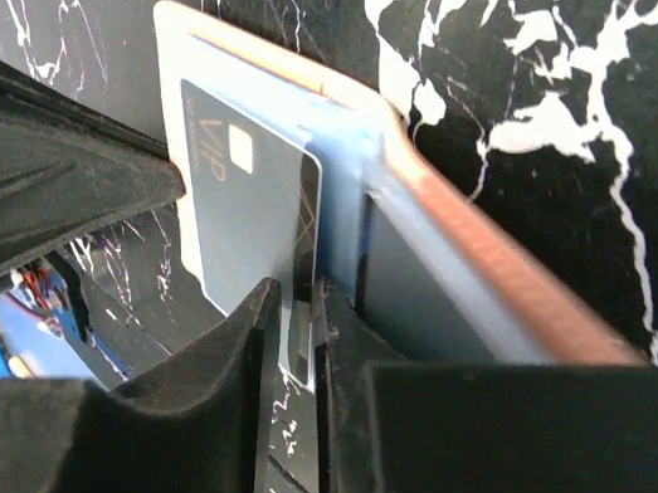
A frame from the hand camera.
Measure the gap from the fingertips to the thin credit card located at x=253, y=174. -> ~1.3 in
